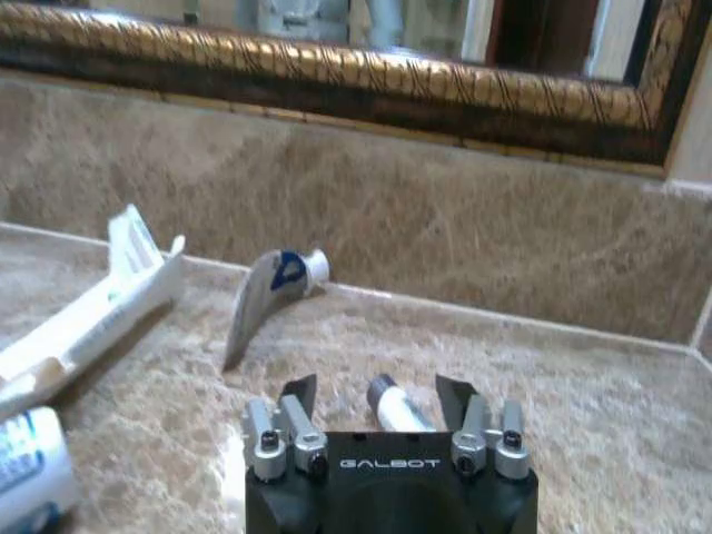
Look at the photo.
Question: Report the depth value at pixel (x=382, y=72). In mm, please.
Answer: 321 millimeters

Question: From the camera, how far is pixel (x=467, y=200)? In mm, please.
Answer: 355 millimeters

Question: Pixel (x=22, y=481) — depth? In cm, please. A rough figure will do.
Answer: 15 centimeters

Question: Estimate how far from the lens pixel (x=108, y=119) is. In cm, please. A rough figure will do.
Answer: 37 centimeters

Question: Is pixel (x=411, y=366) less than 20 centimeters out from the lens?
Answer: nope

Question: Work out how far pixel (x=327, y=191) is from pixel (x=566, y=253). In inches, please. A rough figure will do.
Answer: 10 inches

